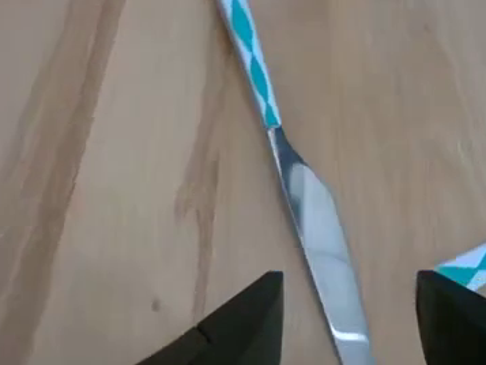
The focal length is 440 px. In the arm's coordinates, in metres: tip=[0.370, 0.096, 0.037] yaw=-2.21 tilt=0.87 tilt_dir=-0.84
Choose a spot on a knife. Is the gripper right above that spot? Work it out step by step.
Knife: at (308, 196)
Going straight down, the gripper lands at: (304, 330)
Gap right in the image ≈ 0.001 m
Gap up in the image ≈ 0.051 m
Image right, in the arm's axes = (cos(yaw), sin(yaw)) = (cos(-2.21), sin(-2.21)) = (-0.597, -0.803)
Image up, in the arm's axes = (-sin(yaw), cos(yaw)) = (0.803, -0.597)
Move = gap right * image right + gap up * image up = 0.001 * (-0.597, -0.803) + 0.051 * (0.803, -0.597) = (0.040, -0.031) m
Target = tip + move = (0.370, 0.096) + (0.040, -0.031) = (0.410, 0.065) m
Distance to move = sqrt(0.040^2 + (-0.031)^2) = 0.051 m
Lined up (within 0.02 m)? 0.051 >= 0.02, so no
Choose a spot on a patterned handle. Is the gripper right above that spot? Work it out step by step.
Patterned handle: at (244, 21)
Going straight down, the gripper lands at: (304, 330)
Gap right in the image ≈ -0.031 m
Gap up in the image ≈ 0.124 m
Image right, in the arm's axes = (cos(yaw), sin(yaw)) = (cos(-2.21), sin(-2.21)) = (-0.597, -0.803)
Image up, in the arm's axes = (-sin(yaw), cos(yaw)) = (0.803, -0.597)
Move = gap right * image right + gap up * image up = -0.031 * (-0.597, -0.803) + 0.124 * (0.803, -0.597) = (0.118, -0.049) m
Target = tip + move = (0.370, 0.096) + (0.118, -0.049) = (0.488, 0.047) m
Distance to move = sqrt(0.118^2 + (-0.049)^2) = 0.128 m
Lined up (within 0.02 m)? 0.128 >= 0.02, so no
